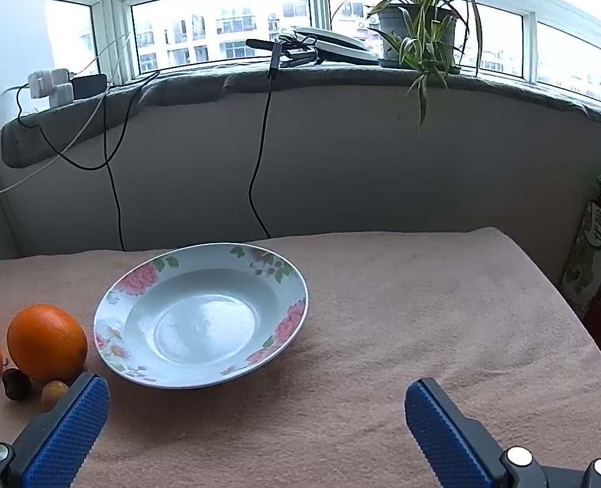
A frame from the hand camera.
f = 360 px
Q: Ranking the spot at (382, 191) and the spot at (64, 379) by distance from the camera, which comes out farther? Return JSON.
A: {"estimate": "spot at (382, 191)"}
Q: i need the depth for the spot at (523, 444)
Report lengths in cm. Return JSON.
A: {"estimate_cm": 17.9}
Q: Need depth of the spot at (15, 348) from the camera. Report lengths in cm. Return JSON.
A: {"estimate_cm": 20.5}
